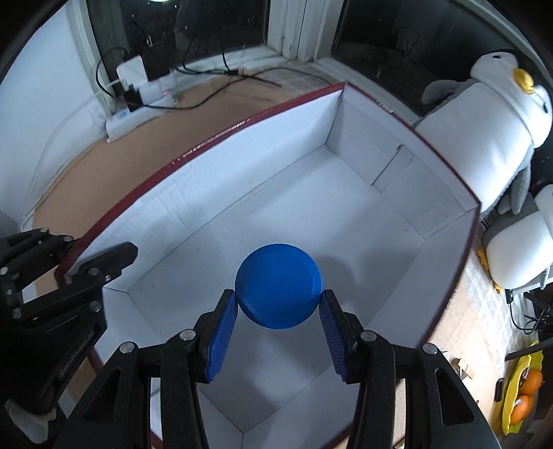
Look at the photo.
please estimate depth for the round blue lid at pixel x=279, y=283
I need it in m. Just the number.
0.112
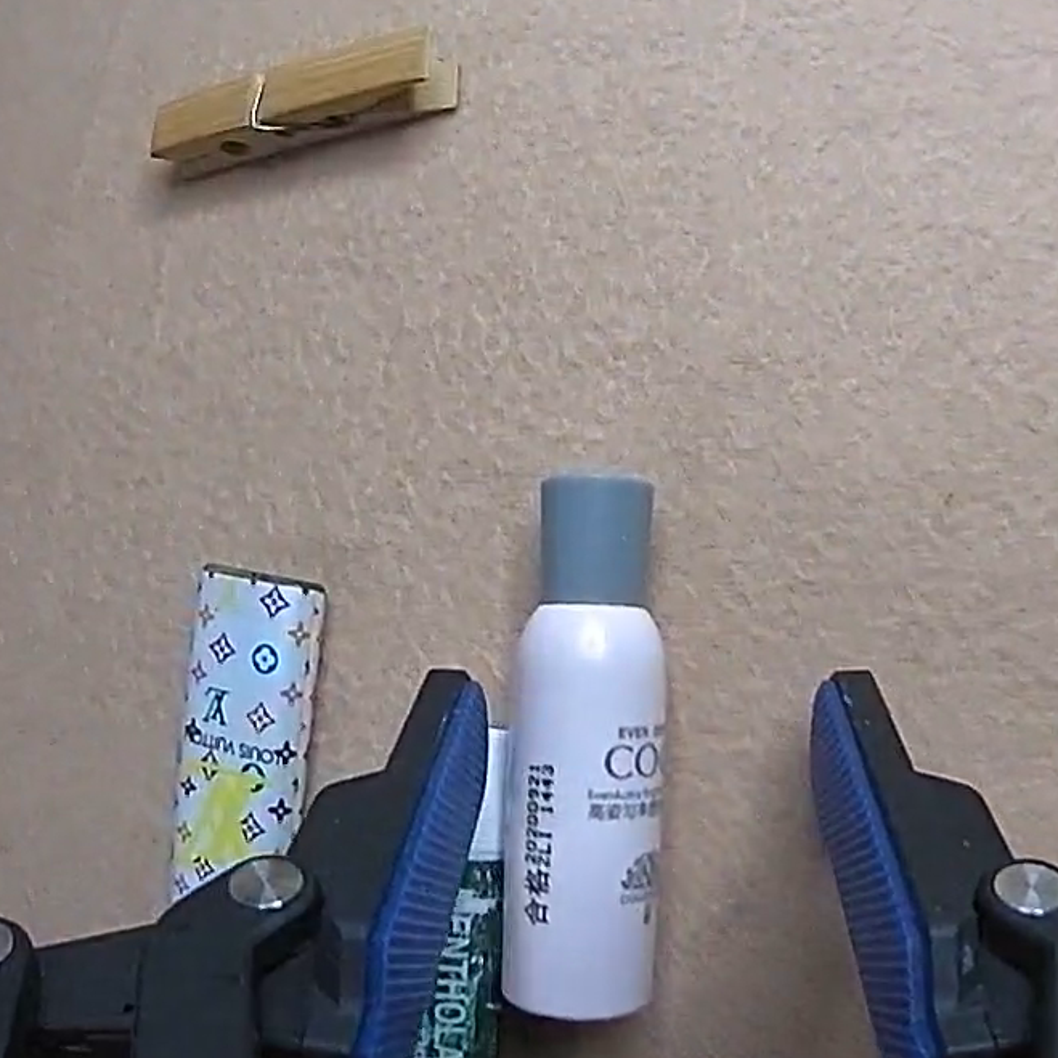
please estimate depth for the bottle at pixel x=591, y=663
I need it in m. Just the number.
0.121
